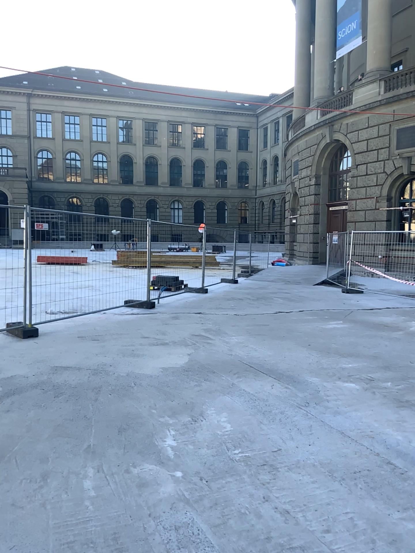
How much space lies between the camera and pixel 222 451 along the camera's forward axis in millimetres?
3385

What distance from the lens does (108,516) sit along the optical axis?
2574mm

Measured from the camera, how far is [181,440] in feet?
11.6

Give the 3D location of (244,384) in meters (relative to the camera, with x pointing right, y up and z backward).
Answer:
(0.40, -1.21, -4.89)

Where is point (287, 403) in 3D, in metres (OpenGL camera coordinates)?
(0.77, -1.27, -4.37)

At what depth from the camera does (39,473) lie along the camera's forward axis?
3000mm

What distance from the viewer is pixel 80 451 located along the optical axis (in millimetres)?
3309

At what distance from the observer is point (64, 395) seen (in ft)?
14.3

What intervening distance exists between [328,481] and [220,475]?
706 millimetres

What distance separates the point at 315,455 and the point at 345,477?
1.05 feet

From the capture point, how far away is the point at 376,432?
3785 mm

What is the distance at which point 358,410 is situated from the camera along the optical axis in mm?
4250

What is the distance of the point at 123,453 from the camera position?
10.8 feet

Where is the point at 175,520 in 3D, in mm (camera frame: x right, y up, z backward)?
(-175, -1389, -2551)
